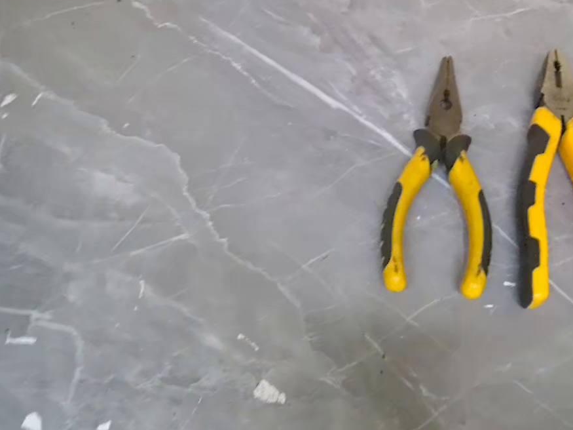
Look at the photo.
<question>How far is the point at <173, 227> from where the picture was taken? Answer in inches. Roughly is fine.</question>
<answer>approx. 10 inches</answer>
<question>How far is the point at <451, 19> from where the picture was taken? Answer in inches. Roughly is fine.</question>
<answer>approx. 13 inches</answer>
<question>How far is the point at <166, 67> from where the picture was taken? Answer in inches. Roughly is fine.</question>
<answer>approx. 13 inches</answer>
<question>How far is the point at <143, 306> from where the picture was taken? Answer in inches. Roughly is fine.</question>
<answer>approx. 9 inches</answer>
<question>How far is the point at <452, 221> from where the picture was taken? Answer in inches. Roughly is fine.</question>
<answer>approx. 10 inches</answer>
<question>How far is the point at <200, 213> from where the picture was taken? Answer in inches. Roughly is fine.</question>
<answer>approx. 10 inches</answer>
